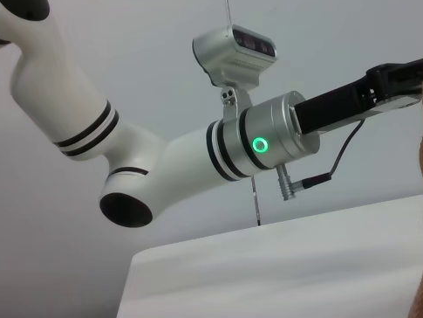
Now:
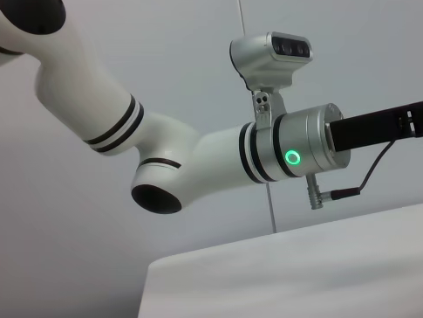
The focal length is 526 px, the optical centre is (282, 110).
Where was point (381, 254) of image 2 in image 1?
[363, 248]
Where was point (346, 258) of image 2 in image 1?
[328, 251]
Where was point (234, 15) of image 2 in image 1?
[220, 7]
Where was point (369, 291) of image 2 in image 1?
[349, 285]
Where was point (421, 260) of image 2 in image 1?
[402, 255]
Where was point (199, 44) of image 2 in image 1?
[184, 36]
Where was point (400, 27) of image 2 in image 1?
[387, 22]
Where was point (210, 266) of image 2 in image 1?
[194, 259]
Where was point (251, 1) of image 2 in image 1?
out of view
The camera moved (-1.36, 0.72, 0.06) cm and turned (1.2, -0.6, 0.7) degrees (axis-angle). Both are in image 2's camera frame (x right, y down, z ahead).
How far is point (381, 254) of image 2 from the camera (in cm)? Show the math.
Match in image 1: (363, 248)
Lens distortion: small
Corrected for the turn = (363, 248) rotated by (-1.2, 0.6, -0.7) degrees = (371, 259)
Shift in x = 371 - 381 = -10 px
Pixels from centre = 371 - 282 = 89 px
Depth = (focal length * move right - pixels from centre * move ahead) / shift = (526 * (-1.36) - 89 * 0.06) / (-10) = (-715.36 - 5.34) / (-10) = -720.7 / (-10) = 72.1 cm
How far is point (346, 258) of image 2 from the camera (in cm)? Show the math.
Match in image 1: (328, 251)
Lens distortion: small
Corrected for the turn = (328, 251) rotated by (-1.2, 0.6, -0.7) degrees = (336, 262)
Shift in x = 336 - 346 = -10 px
Pixels from centre = 336 - 282 = 54 px
Depth = (focal length * move right - pixels from centre * move ahead) / shift = (526 * (-1.36) - 54 * 0.06) / (-10) = (-715.36 - 3.24) / (-10) = -718.6 / (-10) = 71.9 cm
